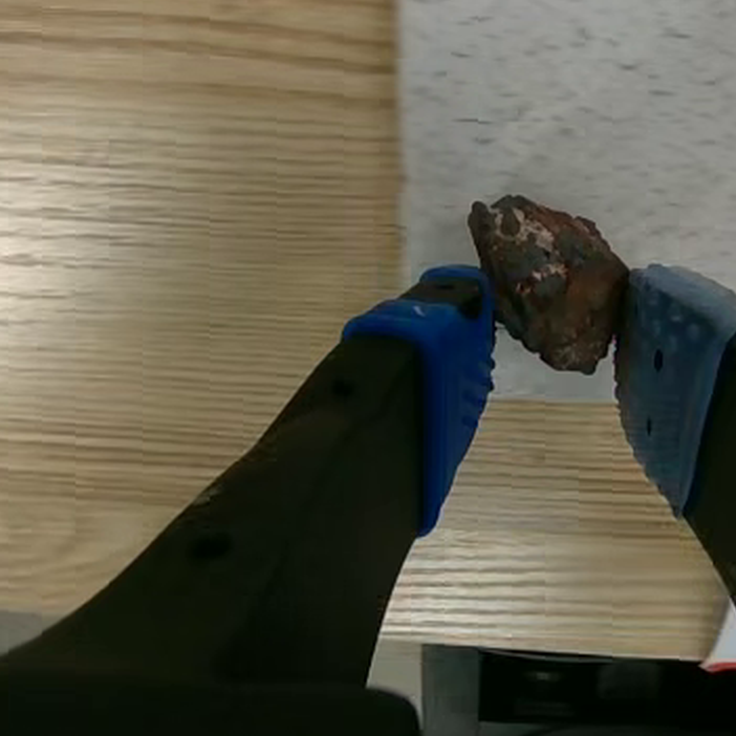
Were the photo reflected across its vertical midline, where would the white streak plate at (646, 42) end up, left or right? left
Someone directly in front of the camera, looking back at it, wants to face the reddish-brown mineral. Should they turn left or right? left
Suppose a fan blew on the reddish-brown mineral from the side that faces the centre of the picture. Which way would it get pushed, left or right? right
